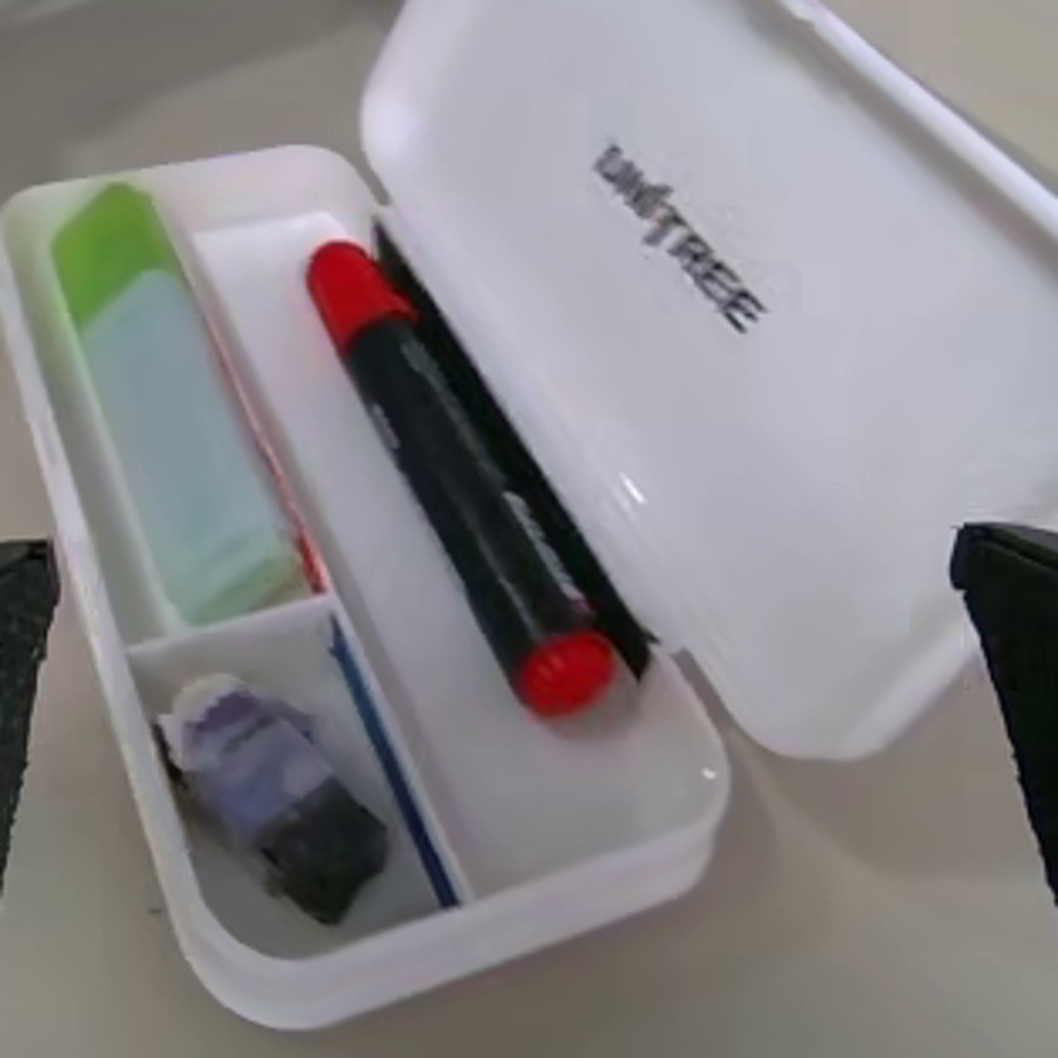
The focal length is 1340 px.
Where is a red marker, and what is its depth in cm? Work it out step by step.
Position in the image: (527, 601)
Edge pixels: (414, 498), (491, 456)
Size in the image = sqrt((491 - 414)^2 + (498 - 456)^2) = 88 px
Physical size: about 1.6 cm
Depth = focal length * physical size / size in the image = 1340 * 1.6 / 88 = 24.4 cm
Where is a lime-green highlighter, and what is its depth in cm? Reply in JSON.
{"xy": [217, 534], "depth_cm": 24.3}
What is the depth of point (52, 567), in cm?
10.3
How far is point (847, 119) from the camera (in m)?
0.210
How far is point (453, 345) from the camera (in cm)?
27.2
